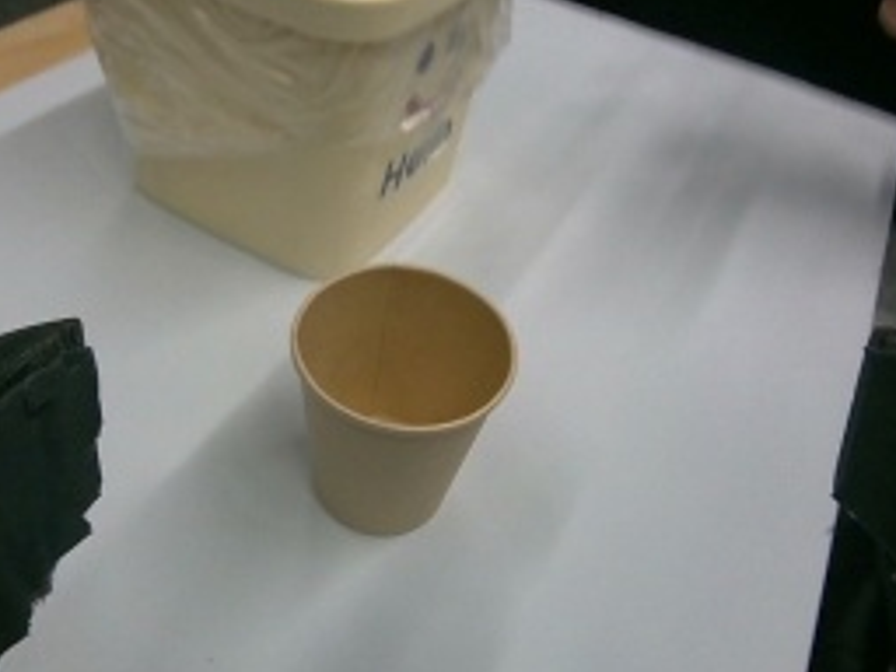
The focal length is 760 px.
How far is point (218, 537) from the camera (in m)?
0.279
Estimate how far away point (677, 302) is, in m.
0.400
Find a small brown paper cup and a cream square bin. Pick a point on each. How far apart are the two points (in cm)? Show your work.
Small brown paper cup: at (404, 390), depth ≈ 31.0 cm
Cream square bin: at (302, 96), depth ≈ 30.1 cm
Gap across the image ≈ 12.4 cm
Depth gap = 31.0 - 30.1 = 0.9 cm
Distance = sqrt(gap across the image^2 + depth gap^2) = sqrt(12.4^2 + 0.9^2) = 12.4 cm
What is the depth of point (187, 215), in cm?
39.4
